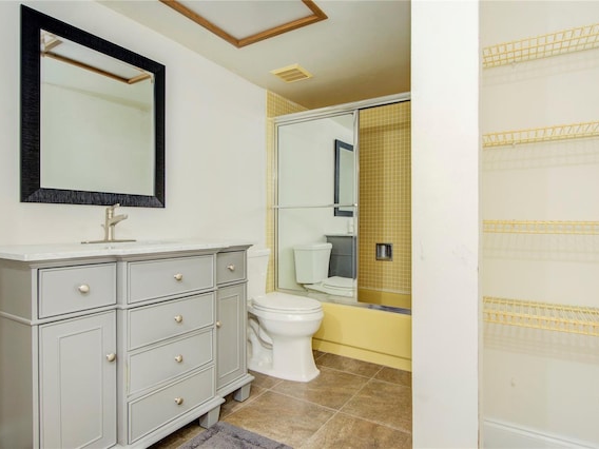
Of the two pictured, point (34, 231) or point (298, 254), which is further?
point (298, 254)

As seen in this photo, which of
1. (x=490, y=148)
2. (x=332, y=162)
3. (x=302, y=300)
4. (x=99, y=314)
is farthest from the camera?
(x=332, y=162)

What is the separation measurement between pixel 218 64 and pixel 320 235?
1.55 m

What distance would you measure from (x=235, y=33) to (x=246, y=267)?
1.44 m

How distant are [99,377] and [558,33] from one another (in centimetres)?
230

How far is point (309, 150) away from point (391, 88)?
0.89m

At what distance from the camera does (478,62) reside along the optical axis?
108 centimetres

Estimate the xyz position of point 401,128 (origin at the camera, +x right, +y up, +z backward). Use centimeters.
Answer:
(95, 90, -332)

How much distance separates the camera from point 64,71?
5.92 feet

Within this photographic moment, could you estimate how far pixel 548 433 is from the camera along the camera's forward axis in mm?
1555

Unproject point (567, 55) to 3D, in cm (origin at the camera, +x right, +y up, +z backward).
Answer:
(115, 73, -152)

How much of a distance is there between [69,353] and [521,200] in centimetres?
195

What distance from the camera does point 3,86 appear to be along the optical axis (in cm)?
162

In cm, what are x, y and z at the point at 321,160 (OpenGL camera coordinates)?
(19, 56, -313)

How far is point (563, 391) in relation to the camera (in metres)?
1.53

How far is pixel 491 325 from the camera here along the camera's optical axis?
1.67 metres

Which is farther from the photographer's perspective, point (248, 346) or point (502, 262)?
point (248, 346)

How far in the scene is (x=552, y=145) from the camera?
1550 millimetres

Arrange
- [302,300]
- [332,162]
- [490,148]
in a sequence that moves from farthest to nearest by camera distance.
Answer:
1. [332,162]
2. [302,300]
3. [490,148]

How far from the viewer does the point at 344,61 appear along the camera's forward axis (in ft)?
8.47

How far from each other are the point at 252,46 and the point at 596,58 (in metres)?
1.85

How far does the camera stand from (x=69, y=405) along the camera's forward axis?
51.9 inches

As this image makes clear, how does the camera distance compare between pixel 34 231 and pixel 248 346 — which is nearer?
pixel 34 231
